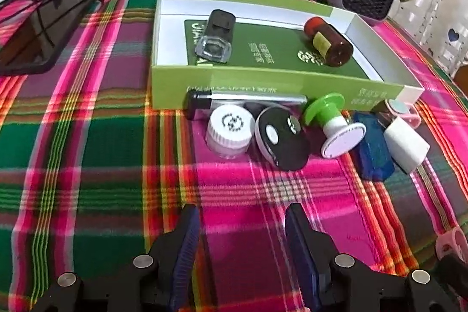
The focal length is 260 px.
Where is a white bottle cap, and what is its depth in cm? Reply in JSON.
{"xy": [230, 124], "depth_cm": 14.5}
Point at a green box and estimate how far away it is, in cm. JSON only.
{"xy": [273, 54], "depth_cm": 23.0}
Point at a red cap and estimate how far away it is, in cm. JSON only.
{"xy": [310, 27], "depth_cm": 24.6}
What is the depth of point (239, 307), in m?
0.10
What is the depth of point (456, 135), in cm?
23.7
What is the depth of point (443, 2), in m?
0.62
